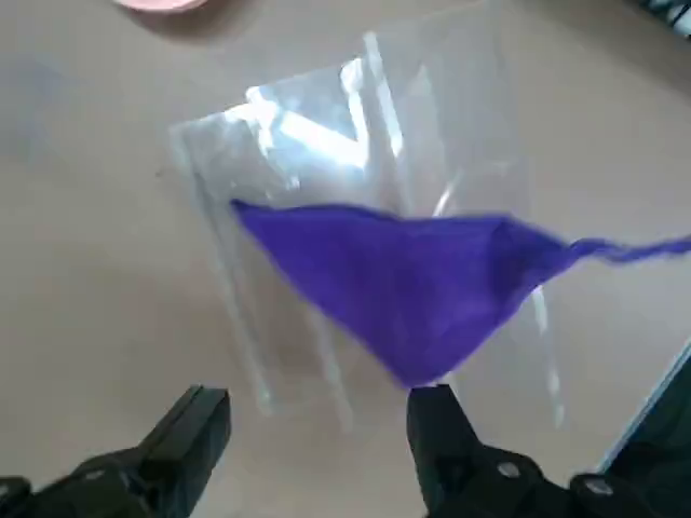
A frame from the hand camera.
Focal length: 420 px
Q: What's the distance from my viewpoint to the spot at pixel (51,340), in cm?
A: 41 cm
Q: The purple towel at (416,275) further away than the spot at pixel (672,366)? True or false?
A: false
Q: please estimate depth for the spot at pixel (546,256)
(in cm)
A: 23 cm
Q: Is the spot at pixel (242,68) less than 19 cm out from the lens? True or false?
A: false
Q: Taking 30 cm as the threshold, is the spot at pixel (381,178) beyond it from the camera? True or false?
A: true
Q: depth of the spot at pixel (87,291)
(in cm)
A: 41 cm
